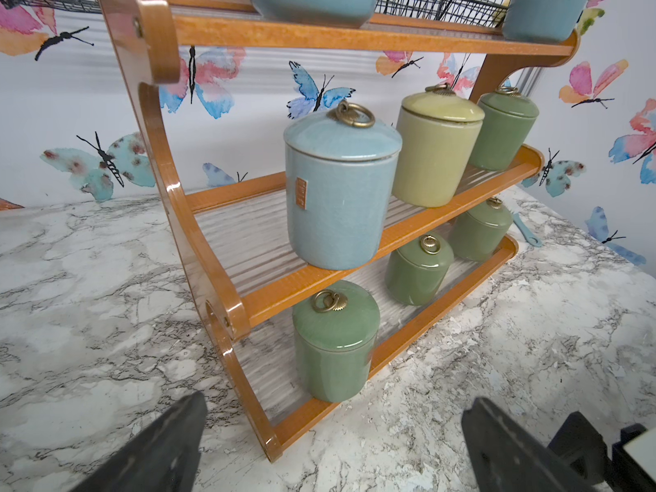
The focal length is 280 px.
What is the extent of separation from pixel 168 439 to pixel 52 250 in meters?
0.461

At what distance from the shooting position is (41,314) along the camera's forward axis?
0.322 metres

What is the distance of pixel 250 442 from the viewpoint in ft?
0.854

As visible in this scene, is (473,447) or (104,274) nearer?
(473,447)

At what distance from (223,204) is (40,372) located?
25.0 centimetres

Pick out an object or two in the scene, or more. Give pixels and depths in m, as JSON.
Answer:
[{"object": "shelf", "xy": [173, 192], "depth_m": 0.195}]

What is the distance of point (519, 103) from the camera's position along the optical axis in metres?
0.346

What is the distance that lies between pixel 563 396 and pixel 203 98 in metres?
0.638

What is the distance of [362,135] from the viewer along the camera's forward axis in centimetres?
16.4

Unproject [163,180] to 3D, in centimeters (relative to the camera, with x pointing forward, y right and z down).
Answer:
(19.2, -11.3, -4.2)

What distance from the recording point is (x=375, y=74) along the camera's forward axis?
54.3cm

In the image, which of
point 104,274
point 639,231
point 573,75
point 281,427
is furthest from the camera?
point 573,75

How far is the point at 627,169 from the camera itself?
57.9cm

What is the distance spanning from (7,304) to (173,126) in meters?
0.302

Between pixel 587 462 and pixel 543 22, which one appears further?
pixel 543 22

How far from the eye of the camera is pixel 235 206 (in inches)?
10.60

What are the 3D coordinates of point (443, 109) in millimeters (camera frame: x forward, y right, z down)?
(244, 103, -112)

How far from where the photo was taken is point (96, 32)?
36.0 centimetres
